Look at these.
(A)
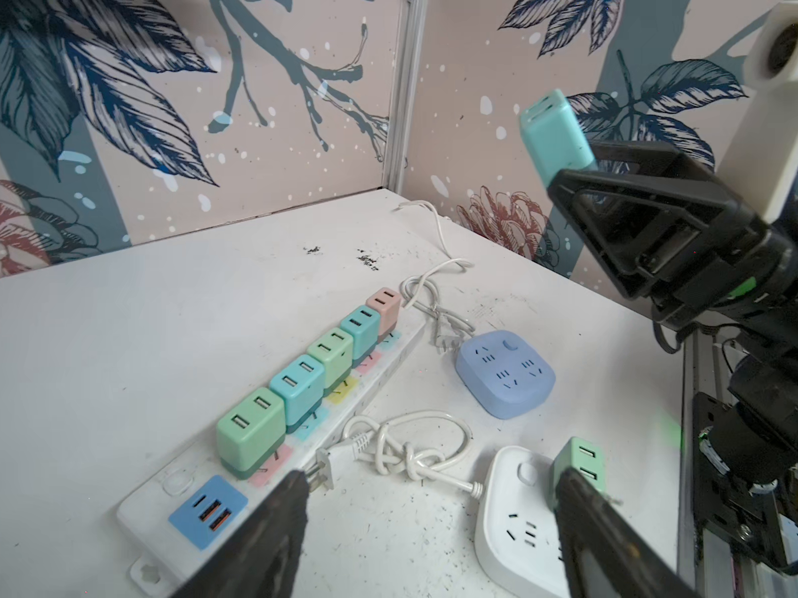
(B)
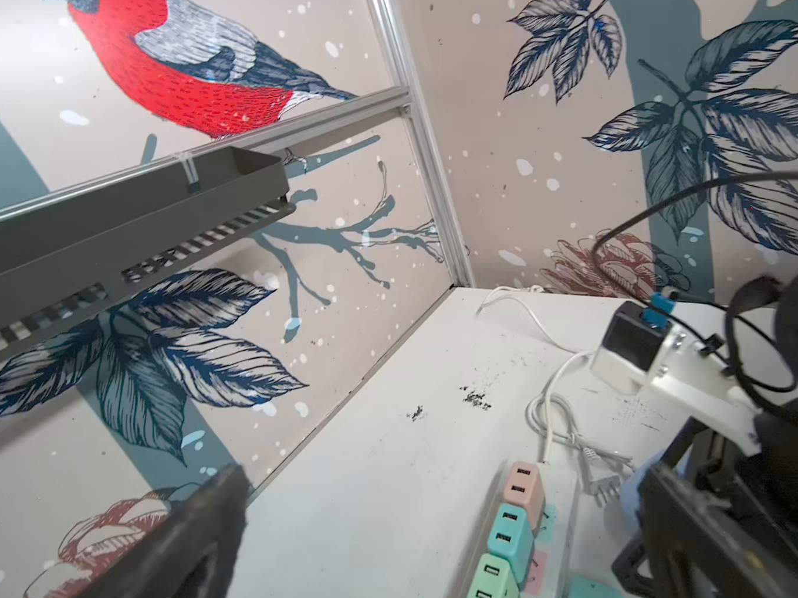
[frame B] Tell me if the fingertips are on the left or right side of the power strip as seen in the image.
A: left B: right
A: left

